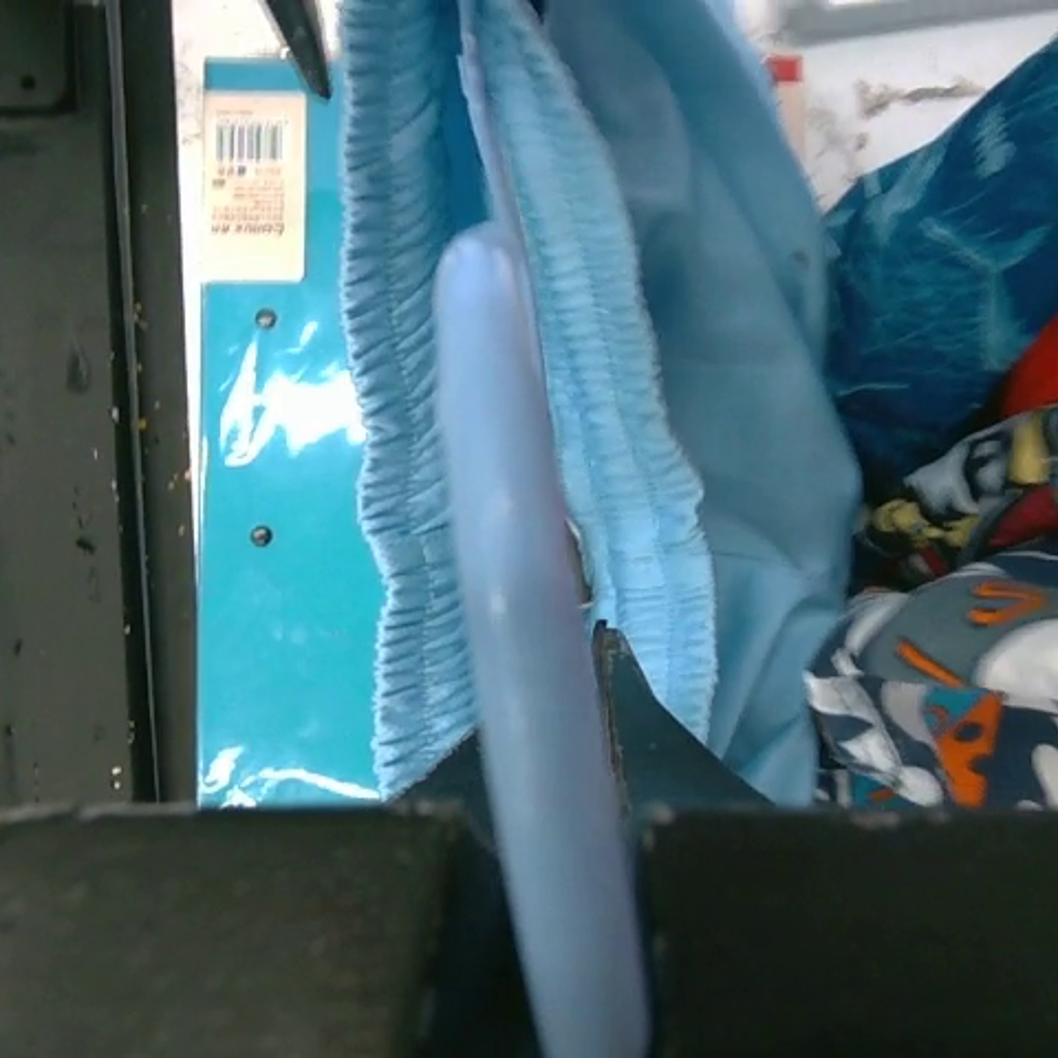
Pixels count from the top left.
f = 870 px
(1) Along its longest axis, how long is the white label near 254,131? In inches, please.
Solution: 3.1 in
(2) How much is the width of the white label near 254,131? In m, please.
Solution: 0.041 m
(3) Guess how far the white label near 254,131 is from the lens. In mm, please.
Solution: 348 mm
